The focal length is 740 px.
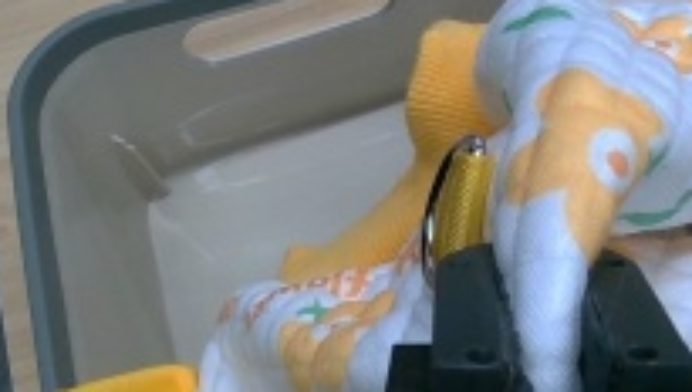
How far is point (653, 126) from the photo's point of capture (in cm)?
11.6

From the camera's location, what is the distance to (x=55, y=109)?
275 millimetres

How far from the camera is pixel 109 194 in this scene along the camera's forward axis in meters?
0.30

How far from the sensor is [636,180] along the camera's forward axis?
0.11 meters

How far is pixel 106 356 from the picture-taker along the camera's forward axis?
0.791 feet

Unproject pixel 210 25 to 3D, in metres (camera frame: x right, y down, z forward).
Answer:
(-0.056, -0.073, 0.336)

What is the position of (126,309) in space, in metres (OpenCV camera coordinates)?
(-0.077, 0.041, 0.273)

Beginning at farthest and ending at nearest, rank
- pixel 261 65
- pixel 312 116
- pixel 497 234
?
pixel 312 116
pixel 261 65
pixel 497 234

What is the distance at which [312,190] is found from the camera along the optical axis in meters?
0.33

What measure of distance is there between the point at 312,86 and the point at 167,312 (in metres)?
0.11

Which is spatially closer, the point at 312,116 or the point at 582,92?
the point at 582,92

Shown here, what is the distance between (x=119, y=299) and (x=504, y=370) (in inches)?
8.57

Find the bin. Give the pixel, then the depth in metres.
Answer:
(79, 76), 0.282 metres

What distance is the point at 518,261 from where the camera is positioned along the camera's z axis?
0.10 meters

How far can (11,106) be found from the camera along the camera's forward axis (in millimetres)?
258

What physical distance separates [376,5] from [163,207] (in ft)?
0.42

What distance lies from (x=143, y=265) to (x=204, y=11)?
0.332ft

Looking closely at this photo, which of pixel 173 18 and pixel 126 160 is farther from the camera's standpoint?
pixel 126 160
